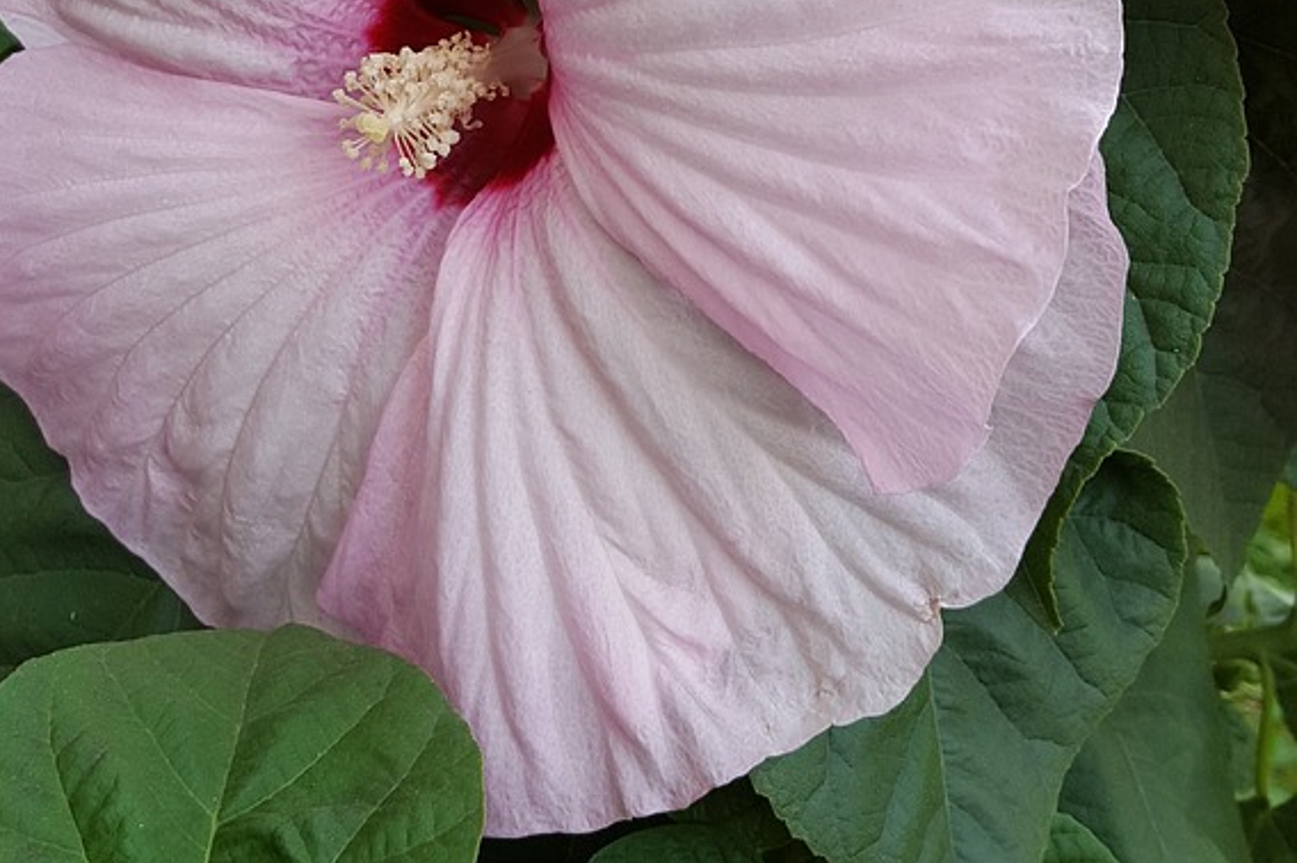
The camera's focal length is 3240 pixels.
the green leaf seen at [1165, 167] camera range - 53.7 centimeters.
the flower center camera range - 52.3 centimeters.
